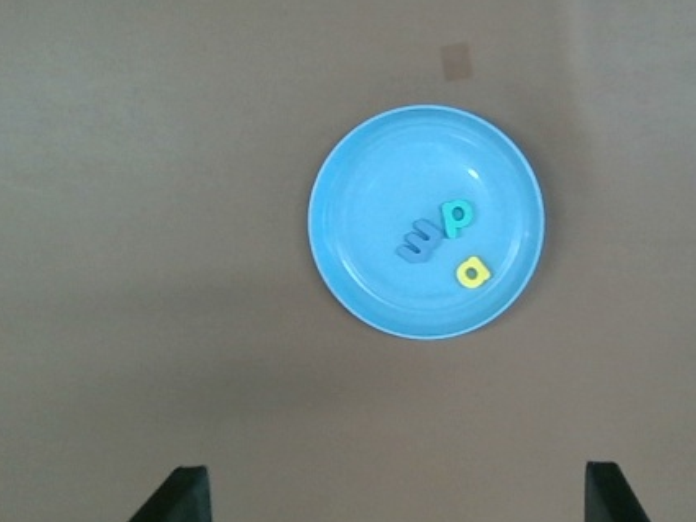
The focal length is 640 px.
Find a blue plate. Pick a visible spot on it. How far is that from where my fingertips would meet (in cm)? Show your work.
Where the fingertips would meet: at (400, 476), depth ~ 16.4 cm
Blue plate: at (426, 211), depth ~ 55.1 cm
Ahead = object depth - fingertip depth = 55.1 - 16.4 = 38.7 cm
Right of the fingertips ~ -0.2 cm
Down from the fingertips ~ -8.3 cm
Total distance = sqrt(ahead**2 + right**2 + down**2) = sqrt(38.7**2 + (-0.2)**2 + (-8.3)**2) = 39.6 cm
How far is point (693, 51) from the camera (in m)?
0.53
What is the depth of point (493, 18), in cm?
53.6
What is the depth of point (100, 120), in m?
0.56
